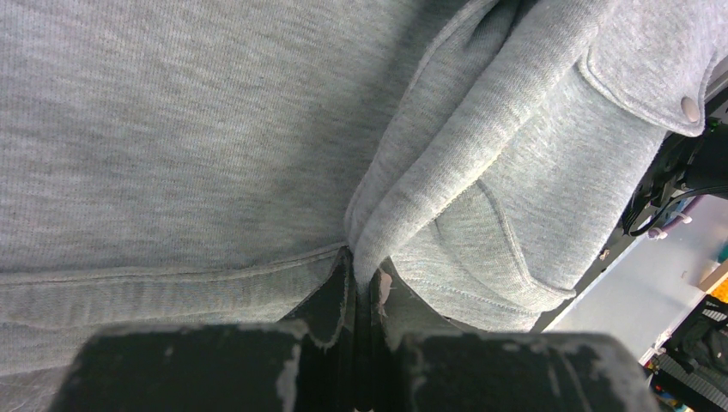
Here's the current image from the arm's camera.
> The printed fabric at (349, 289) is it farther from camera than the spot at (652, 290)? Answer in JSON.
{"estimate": null}
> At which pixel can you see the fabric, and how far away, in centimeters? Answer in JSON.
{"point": [371, 254], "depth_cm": 12.2}
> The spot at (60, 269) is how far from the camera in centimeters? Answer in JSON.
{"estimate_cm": 11.0}
